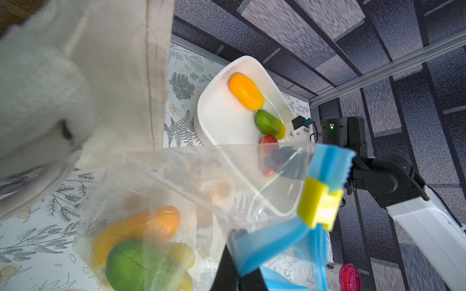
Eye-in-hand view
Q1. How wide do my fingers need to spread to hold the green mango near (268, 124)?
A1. 5.7 centimetres

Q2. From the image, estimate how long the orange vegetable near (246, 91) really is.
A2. 11.1 centimetres

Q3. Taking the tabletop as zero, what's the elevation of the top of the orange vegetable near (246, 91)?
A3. 5.8 centimetres

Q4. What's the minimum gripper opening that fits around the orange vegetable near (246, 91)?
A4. 5.9 centimetres

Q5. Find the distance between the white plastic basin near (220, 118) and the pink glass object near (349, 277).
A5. 56.3 centimetres

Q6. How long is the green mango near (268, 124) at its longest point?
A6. 11.1 centimetres

